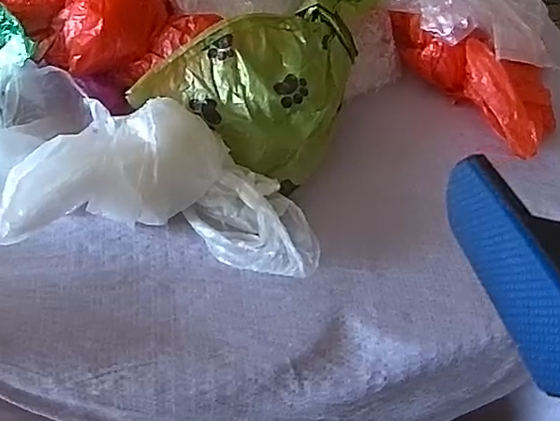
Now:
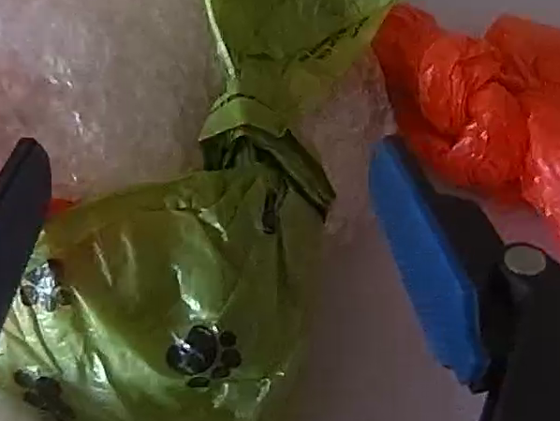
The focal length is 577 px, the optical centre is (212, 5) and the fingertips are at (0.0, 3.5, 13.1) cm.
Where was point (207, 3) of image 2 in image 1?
out of view
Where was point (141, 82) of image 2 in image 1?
out of view
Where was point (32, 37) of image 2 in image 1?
out of view
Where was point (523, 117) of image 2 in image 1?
[462, 42]
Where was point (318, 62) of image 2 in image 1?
[355, 2]
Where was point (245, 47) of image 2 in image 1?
out of view
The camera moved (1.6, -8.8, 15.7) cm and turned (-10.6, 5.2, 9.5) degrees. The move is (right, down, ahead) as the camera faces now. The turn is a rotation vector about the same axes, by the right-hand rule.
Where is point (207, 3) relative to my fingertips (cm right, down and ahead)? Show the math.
Match in image 1: out of view, so can't triangulate
Depth ≈ 15.6 cm
Right of the camera = (x - centre x) · depth / focal length = (207 - 212) · 15.6 / 577 = -0.1 cm
Down from the camera = (y - centre y) · depth / focal length = (3 - 5) · 15.6 / 577 = -0.1 cm
From the fingertips = (right, down, depth) - fingertips = (-0.1, -0.1, 15.6) - (0.0, 3.5, 13.1) = (-0.1, -3.6, 2.5) cm
Is that point where the fingertips would close? no
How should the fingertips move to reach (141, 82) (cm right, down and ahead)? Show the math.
Match in image 1: out of view, so can't triangulate
Depth ≈ 15.0 cm
Right of the camera = (x - centre x) · depth / focal length = (141 - 212) · 15.0 / 577 = -1.8 cm
Down from the camera = (y - centre y) · depth / focal length = (82 - 5) · 15.0 / 577 = 2.0 cm
From the fingertips = (right, down, depth) - fingertips = (-1.8, 2.0, 15.0) - (0.0, 3.5, 13.1) = (-1.8, -1.5, 1.9) cm
Is that point where the fingertips would close? no
